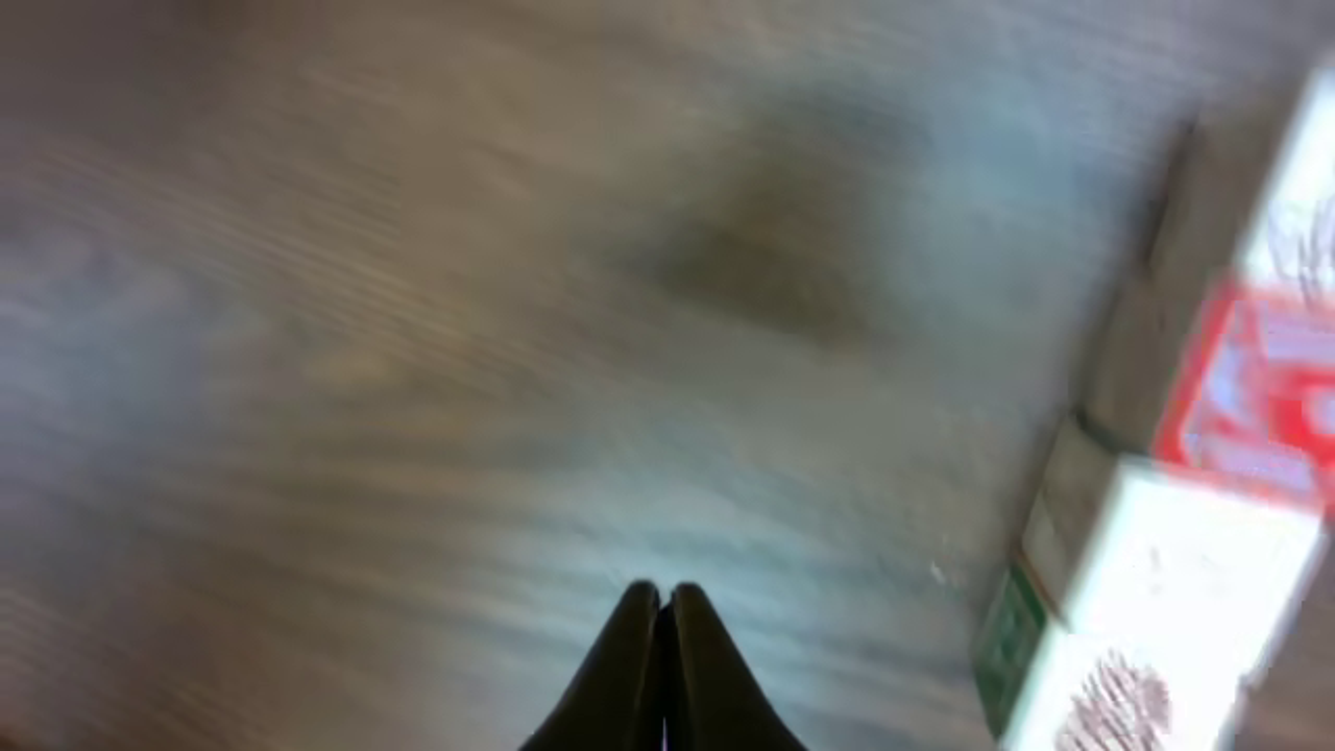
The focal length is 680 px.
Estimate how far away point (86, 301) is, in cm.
19.0
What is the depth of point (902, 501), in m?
0.150
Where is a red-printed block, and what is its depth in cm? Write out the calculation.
Position in the image: (1248, 420)
Endpoints: (1241, 482), (1289, 298)
Span in pixels = √((1289 - 1241)² + (482 - 298)²) = 190 px
True span ≈ 2.9 cm
Depth = focal length × true span / span in pixels = 680 × 2.9 / 190 = 10.4 cm
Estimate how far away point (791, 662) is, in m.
0.164
